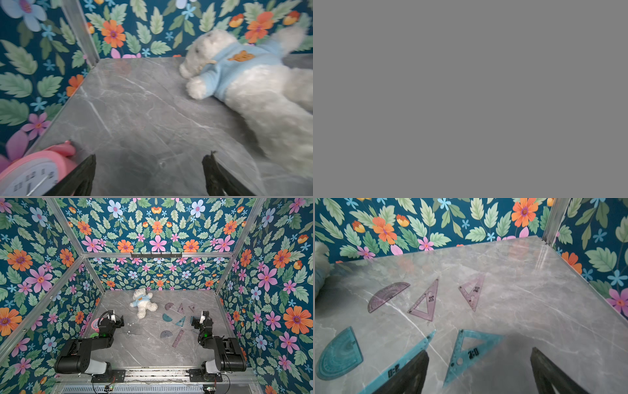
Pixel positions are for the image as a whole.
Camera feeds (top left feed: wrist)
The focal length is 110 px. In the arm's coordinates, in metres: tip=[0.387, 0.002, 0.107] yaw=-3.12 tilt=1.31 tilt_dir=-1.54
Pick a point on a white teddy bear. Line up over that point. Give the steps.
White teddy bear: pixel (246, 81)
Spot straight below the gripper: (154, 187)
Error right in the image ≈ 0.164 m
Error up in the image ≈ 0.119 m
Image right, in the arm's axes = (cos(yaw), sin(yaw)) = (cos(-3.12), sin(-3.12)) = (-1.000, -0.022)
Image up, in the arm's axes = (-sin(yaw), cos(yaw)) = (0.022, -1.000)
Move = error right × image right + error up × image up = 0.164 × (-1.000, -0.022) + 0.119 × (0.022, -1.000) = (-0.161, -0.123) m
Target = tip + move = (0.387, 0.002) + (-0.161, -0.123) = (0.226, -0.121) m
Length of the move = √((-0.161)² + (-0.123)²) = 0.203 m
Already lined up (within 0.02 m)? 0.203 ≥ 0.02, so no
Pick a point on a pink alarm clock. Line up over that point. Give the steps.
Pink alarm clock: pixel (33, 169)
Spot straight below the gripper: (154, 187)
Error right in the image ≈ -0.163 m
Error up in the image ≈ 0.014 m
Image right, in the arm's axes = (cos(yaw), sin(yaw)) = (cos(-3.12), sin(-3.12)) = (-1.000, -0.022)
Image up, in the arm's axes = (-sin(yaw), cos(yaw)) = (0.022, -1.000)
Move = error right × image right + error up × image up = -0.163 × (-1.000, -0.022) + 0.014 × (0.022, -1.000) = (0.163, -0.010) m
Target = tip + move = (0.387, 0.002) + (0.163, -0.010) = (0.550, -0.008) m
Length of the move = √(0.163² + (-0.010)²) = 0.163 m
Already lined up (within 0.02 m)? 0.163 ≥ 0.02, so no
